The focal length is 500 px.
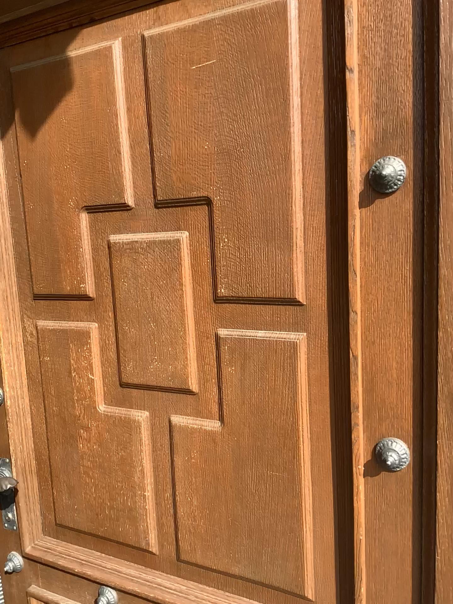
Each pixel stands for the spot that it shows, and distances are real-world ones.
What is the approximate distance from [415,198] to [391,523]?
62cm

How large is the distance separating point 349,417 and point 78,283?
2.39 feet

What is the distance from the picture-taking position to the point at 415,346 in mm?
908

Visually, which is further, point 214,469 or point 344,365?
point 214,469

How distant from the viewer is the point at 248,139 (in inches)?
39.8

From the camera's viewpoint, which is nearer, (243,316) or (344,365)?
(344,365)

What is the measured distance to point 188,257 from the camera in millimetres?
1118

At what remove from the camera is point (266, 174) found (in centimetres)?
101

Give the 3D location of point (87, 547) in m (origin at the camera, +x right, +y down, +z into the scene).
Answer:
(-0.38, 0.69, 1.38)

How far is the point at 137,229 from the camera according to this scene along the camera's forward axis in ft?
3.85

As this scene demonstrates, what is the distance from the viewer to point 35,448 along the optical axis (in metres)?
1.43

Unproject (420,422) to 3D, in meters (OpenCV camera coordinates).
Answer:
(0.35, 0.23, 0.92)

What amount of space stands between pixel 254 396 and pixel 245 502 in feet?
0.83

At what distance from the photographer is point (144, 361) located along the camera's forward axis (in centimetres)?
121

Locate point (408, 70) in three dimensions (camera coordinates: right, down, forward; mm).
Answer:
(308, -378, 850)

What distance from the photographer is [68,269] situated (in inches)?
50.5

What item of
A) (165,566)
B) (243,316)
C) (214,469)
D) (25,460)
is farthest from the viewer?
(25,460)

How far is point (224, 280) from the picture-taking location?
1.09 meters

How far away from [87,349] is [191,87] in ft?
2.22

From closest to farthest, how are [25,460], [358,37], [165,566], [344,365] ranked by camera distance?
1. [358,37]
2. [344,365]
3. [165,566]
4. [25,460]

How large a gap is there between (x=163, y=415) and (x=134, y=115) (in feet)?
2.29

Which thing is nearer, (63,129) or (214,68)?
(214,68)

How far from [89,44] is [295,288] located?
74cm
